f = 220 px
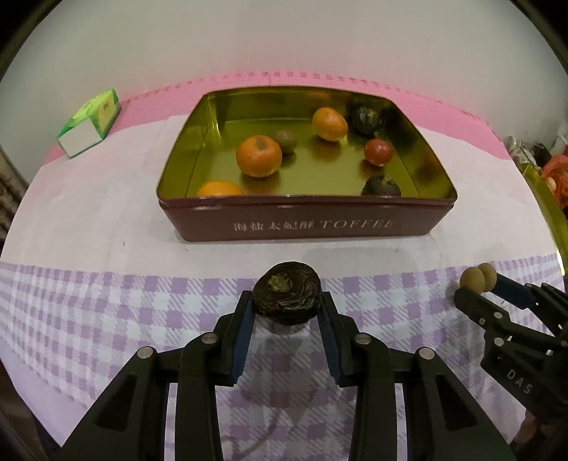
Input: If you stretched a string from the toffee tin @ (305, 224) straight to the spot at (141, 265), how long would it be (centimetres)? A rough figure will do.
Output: Roughly 14 centimetres
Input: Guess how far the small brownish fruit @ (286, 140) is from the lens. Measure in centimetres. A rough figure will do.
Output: Roughly 20 centimetres
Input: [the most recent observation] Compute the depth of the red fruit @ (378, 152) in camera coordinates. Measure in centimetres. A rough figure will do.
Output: Roughly 20 centimetres
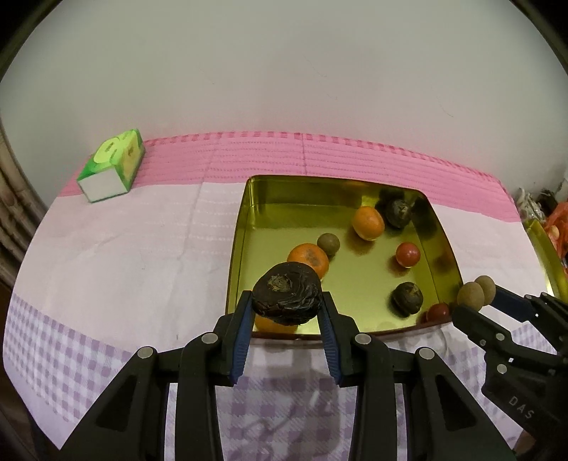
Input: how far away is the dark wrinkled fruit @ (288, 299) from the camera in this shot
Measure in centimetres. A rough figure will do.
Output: Roughly 10 centimetres
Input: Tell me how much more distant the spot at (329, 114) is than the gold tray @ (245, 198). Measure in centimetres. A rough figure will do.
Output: Roughly 13 centimetres
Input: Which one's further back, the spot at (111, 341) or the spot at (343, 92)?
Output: The spot at (343, 92)
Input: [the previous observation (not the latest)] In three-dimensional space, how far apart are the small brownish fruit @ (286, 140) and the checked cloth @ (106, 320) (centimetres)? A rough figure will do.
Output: Roughly 23 centimetres
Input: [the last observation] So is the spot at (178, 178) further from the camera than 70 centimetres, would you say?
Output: Nope
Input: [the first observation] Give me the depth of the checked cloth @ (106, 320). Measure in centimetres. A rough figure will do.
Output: Roughly 13 centimetres
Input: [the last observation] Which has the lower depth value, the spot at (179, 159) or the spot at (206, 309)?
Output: The spot at (206, 309)
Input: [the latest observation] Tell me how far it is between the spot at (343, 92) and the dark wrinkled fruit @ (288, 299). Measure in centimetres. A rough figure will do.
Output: Roughly 39 centimetres
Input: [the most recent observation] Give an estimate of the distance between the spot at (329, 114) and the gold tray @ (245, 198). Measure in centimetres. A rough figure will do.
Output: Roughly 27 centimetres
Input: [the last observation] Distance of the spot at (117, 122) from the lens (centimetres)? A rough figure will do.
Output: Roughly 34 centimetres
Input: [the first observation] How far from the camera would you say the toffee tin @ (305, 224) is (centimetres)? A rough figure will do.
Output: Roughly 15 centimetres
